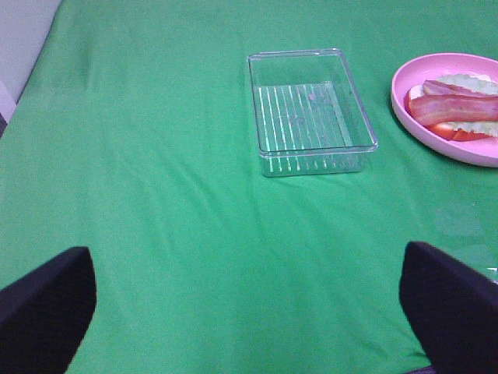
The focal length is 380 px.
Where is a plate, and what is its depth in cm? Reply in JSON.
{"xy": [479, 152], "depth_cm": 47.7}
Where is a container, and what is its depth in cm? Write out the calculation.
Pixel: (313, 128)
Edge pixels: (255, 118), (363, 105)
Size in pixels = sqrt((363 - 255)^2 + (118 - 105)^2) = 109 px
True size: about 14.0 cm
Depth = focal length * true size / size in pixels = 380 * 14.0 / 109 = 48.8 cm
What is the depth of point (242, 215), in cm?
42.4
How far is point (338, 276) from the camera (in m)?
0.379
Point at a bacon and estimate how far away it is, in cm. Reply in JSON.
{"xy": [429, 109], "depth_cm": 49.5}
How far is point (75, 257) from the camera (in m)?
0.107
